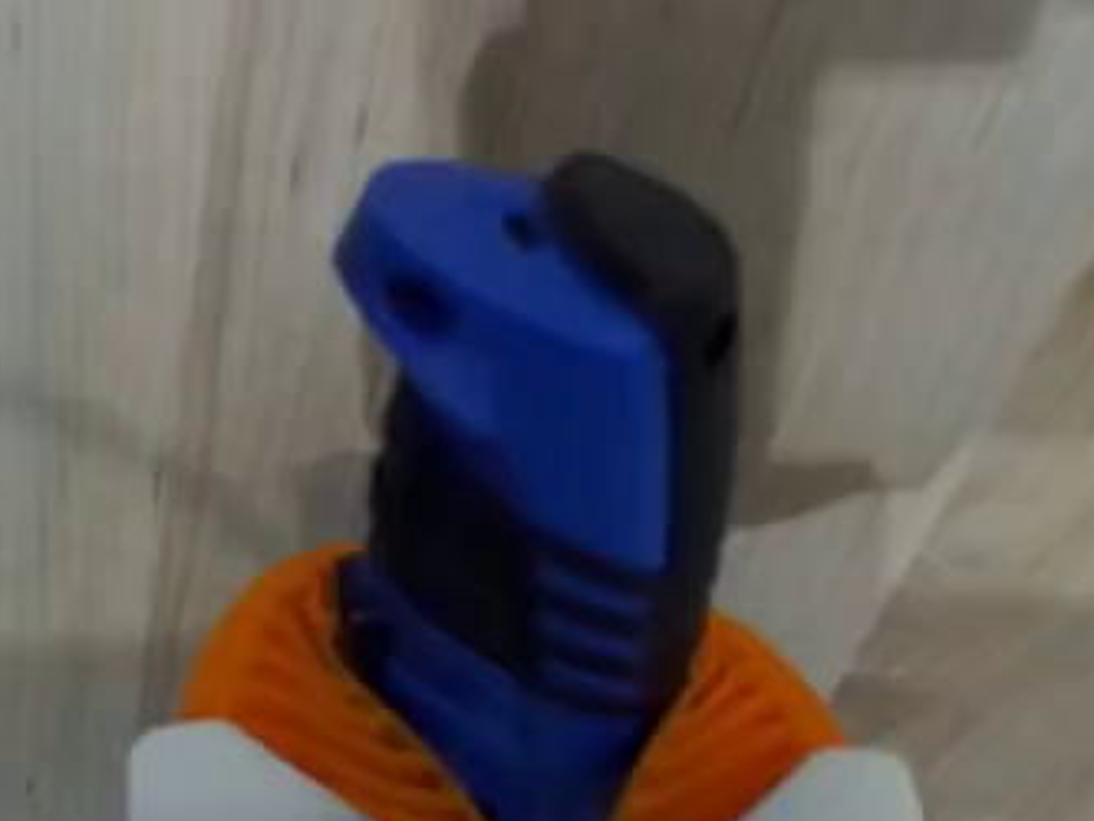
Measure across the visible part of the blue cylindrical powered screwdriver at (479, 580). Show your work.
Actual span ≈ 5.4 cm
Edge pixels: (340, 583), (712, 576)
Span in pixels = sqrt((712 - 340)^2 + (583 - 576)^2) = 372 px
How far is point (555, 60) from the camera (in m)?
0.178
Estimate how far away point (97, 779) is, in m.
0.270
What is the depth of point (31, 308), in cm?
20.4
